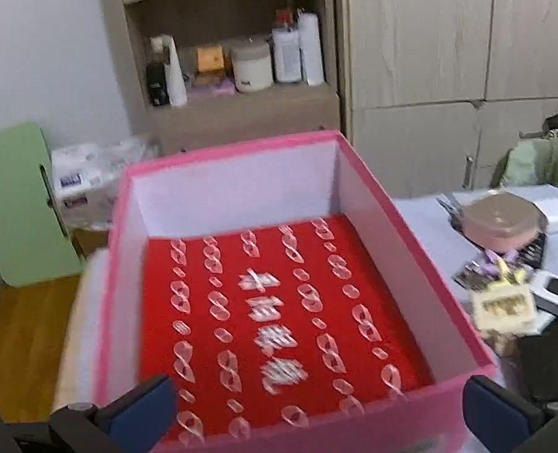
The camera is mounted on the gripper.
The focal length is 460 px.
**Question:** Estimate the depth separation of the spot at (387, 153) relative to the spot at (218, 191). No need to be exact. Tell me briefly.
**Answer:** Estimated 0.77m.

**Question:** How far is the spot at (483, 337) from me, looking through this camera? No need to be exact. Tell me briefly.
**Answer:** Roughly 0.34m.

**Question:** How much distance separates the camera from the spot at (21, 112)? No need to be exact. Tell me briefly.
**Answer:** About 1.33m.

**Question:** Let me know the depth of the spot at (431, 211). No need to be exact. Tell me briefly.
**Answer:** Close to 0.50m.

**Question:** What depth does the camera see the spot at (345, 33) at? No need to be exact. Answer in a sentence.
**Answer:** The depth is 1.01m.

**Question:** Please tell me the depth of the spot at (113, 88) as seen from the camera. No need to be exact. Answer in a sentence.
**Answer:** Its depth is about 1.35m.

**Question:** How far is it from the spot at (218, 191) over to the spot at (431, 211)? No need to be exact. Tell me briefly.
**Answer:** approx 0.24m

